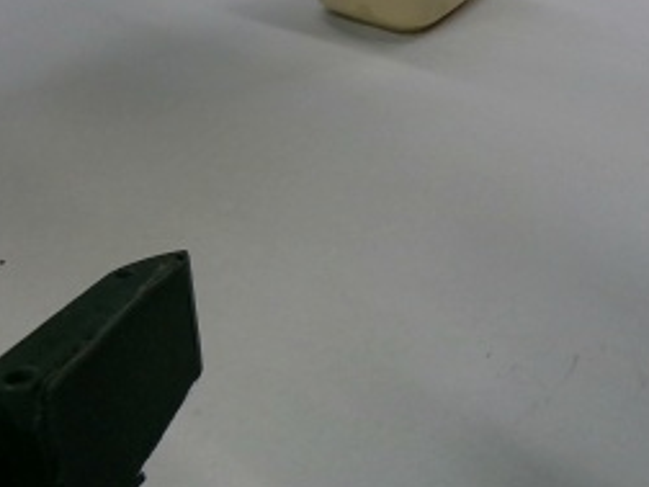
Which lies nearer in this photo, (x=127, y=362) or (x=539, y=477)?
(x=127, y=362)

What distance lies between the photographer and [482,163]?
8.24 inches

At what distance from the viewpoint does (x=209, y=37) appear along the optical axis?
323 millimetres

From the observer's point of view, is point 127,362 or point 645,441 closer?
point 127,362

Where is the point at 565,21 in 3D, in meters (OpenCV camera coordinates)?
(0.124, -0.114, 0.271)

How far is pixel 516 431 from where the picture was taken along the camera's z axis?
138 millimetres

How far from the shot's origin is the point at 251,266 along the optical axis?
19.6cm

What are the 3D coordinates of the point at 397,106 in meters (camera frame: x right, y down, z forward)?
(0.033, -0.060, 0.245)

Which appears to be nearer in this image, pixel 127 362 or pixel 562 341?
pixel 127 362

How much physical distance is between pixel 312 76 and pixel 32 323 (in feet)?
0.53

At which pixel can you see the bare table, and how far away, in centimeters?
[439, 184], 20.6 centimeters

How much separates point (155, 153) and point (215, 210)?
0.05 meters

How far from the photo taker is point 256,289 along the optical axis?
0.19m

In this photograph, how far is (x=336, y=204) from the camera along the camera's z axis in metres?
0.21

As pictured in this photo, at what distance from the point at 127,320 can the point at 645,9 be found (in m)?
0.30

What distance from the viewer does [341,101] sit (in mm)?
256

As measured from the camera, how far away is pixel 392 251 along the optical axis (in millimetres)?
188
